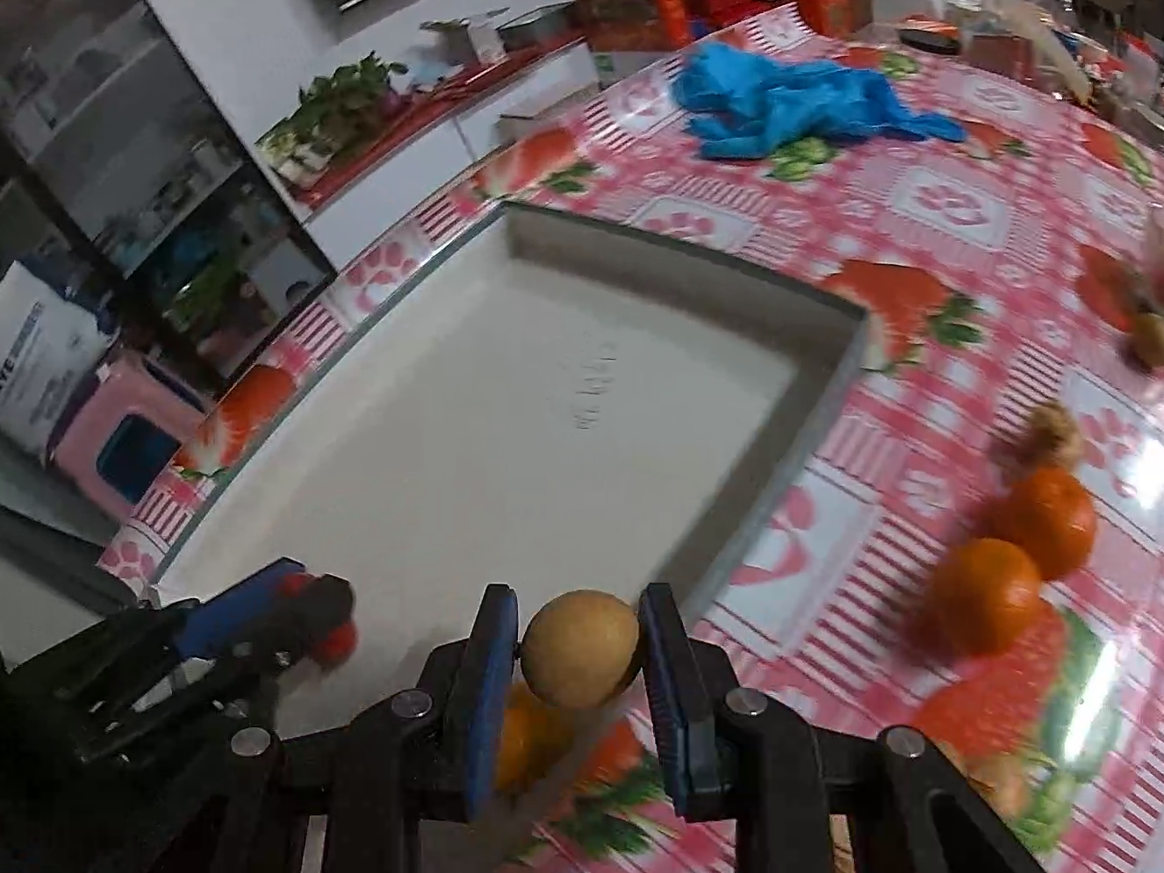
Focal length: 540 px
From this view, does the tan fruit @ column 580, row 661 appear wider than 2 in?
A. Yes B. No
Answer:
B
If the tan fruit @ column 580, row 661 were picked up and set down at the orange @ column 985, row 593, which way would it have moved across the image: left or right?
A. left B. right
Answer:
B
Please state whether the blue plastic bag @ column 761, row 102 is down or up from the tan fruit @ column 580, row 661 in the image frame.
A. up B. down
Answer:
A
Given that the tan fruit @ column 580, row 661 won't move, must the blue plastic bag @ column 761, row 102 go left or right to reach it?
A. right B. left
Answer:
B
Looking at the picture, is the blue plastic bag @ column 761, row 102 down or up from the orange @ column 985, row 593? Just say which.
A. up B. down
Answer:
A
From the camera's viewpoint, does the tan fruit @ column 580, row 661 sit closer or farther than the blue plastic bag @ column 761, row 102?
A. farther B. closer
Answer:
B
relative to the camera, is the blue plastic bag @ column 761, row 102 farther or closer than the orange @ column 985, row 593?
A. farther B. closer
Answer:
A
